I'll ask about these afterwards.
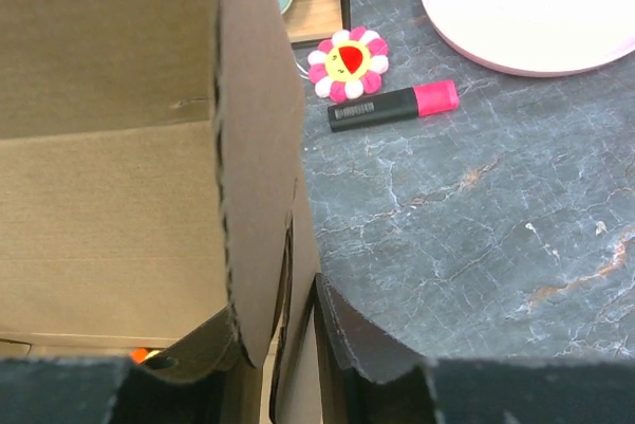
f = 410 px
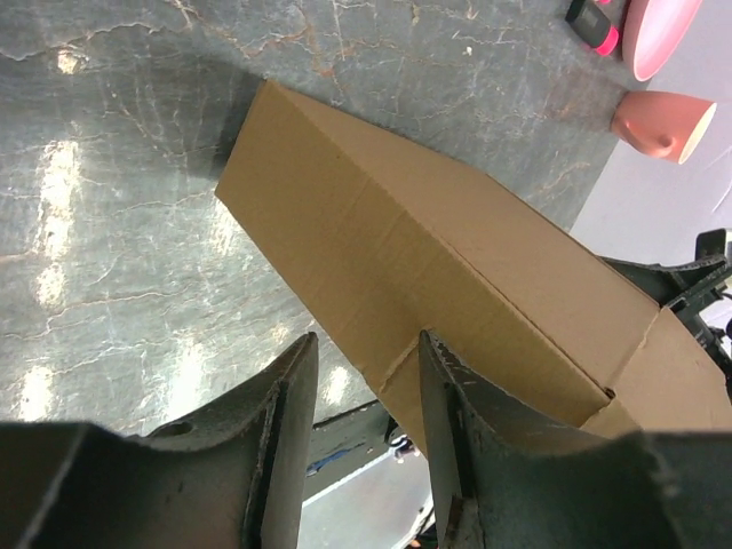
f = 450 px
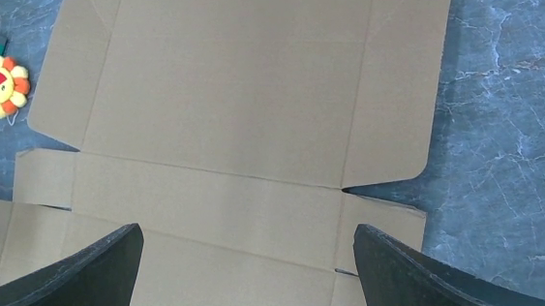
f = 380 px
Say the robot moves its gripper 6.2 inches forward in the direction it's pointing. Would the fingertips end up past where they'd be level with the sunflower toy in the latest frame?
No
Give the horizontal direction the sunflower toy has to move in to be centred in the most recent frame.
right
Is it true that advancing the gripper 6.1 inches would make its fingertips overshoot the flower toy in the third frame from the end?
No
